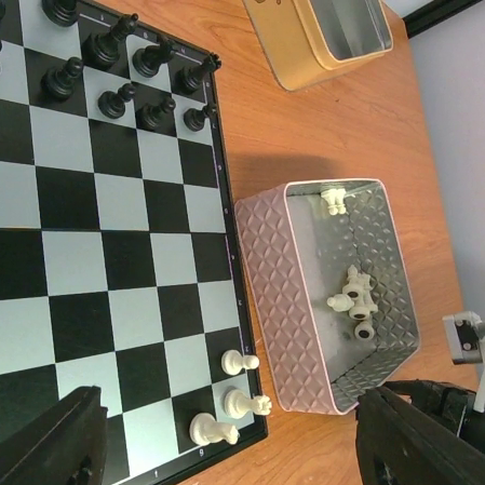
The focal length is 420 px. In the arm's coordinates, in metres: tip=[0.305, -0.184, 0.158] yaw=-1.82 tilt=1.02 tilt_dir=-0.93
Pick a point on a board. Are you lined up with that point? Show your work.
Board: pixel (63, 256)
Going straight down, the gripper lands at: (22, 400)
Error right in the image ≈ 0.009 m
Error up in the image ≈ 0.068 m
Image right, in the arm's axes = (cos(yaw), sin(yaw)) = (cos(-1.82), sin(-1.82)) = (-0.247, -0.969)
Image up, in the arm's axes = (-sin(yaw), cos(yaw)) = (0.969, -0.247)
Move = error right · image right + error up · image up = 0.009 · (-0.247, -0.969) + 0.068 · (0.969, -0.247) = (0.064, -0.026) m
New position = tip + move = (0.305, -0.184) + (0.064, -0.026) = (0.369, -0.210) m
Length of the move = √(0.064² + (-0.026)²) = 0.069 m
Lined up (within 0.02 m)? 0.069 ≥ 0.02, so no
